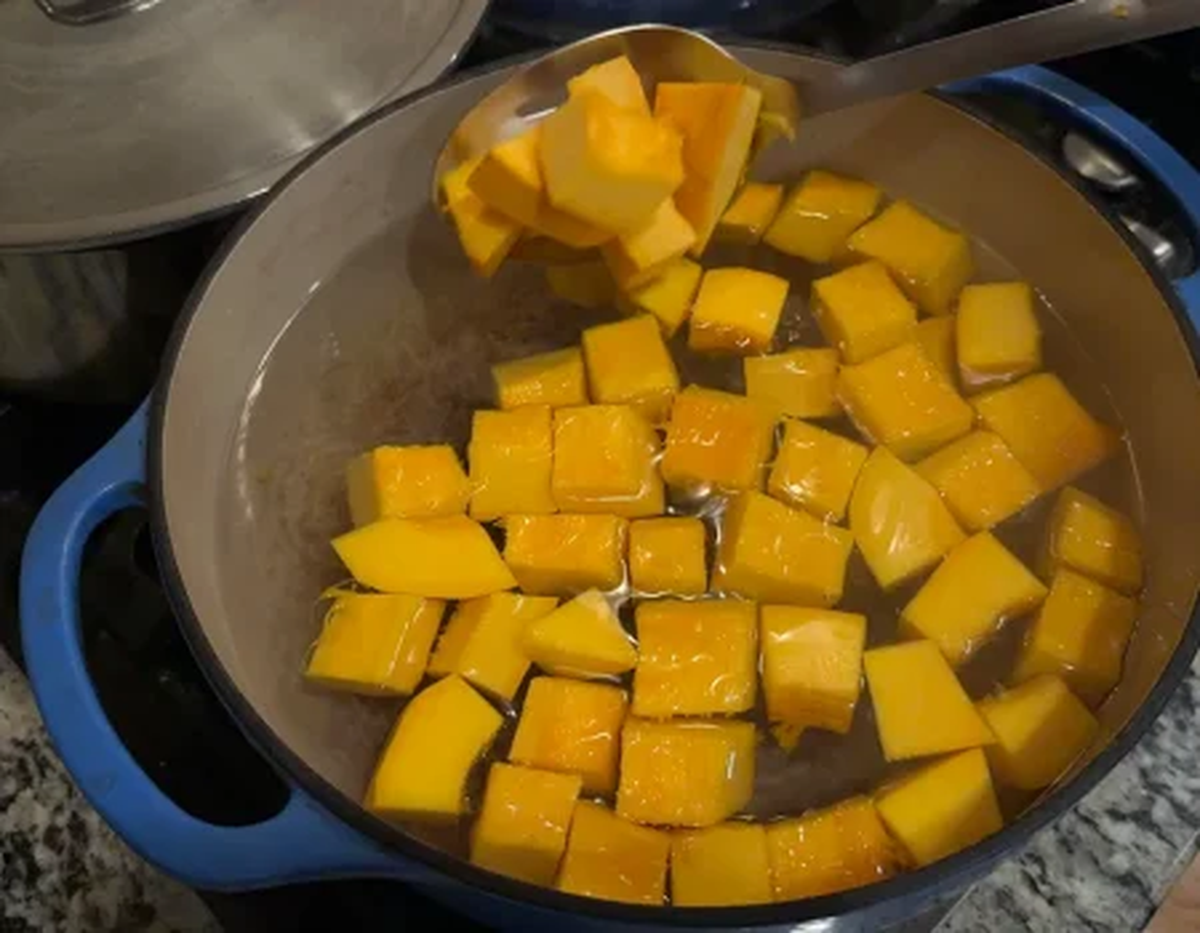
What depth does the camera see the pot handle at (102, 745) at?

~48.5 centimetres

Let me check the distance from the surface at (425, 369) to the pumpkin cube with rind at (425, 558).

~7.9 centimetres

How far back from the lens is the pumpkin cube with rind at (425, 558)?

~56.4 centimetres

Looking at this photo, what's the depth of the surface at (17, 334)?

~57.2 centimetres

